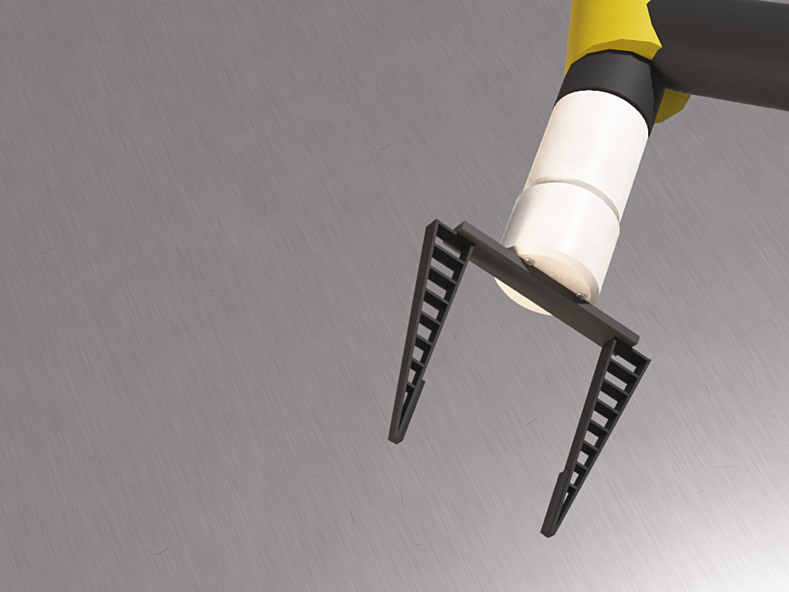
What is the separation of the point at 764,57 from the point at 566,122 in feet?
0.36

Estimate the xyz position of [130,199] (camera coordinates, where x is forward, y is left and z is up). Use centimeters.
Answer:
(200.1, 28.3, 10.4)

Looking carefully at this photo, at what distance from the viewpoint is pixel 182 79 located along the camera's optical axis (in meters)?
2.10

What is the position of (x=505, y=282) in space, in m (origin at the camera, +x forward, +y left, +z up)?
(0.975, -0.058, 0.007)

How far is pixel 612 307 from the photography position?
1.93 metres

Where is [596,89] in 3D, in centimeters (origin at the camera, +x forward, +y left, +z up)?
(102.3, -11.1, 11.3)

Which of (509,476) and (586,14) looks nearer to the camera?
(586,14)

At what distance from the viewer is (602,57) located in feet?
3.39

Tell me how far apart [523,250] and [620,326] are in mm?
68

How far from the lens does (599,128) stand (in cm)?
100.4

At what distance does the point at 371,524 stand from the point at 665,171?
1.772 feet

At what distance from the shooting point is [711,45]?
1.01 metres

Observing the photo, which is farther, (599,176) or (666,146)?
(666,146)

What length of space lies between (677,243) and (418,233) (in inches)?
10.82

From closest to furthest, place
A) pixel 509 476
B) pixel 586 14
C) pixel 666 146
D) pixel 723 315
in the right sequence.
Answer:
1. pixel 586 14
2. pixel 509 476
3. pixel 723 315
4. pixel 666 146

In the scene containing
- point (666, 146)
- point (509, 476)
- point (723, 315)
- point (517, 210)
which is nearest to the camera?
point (517, 210)

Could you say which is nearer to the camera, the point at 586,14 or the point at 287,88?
the point at 586,14

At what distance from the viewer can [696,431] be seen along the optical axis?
6.029ft

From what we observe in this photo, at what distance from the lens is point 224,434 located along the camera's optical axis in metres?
1.83

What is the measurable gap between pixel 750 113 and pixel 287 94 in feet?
1.70

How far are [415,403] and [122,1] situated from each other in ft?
4.49

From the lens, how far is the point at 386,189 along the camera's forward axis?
2.01 metres

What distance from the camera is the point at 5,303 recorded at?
6.294 feet
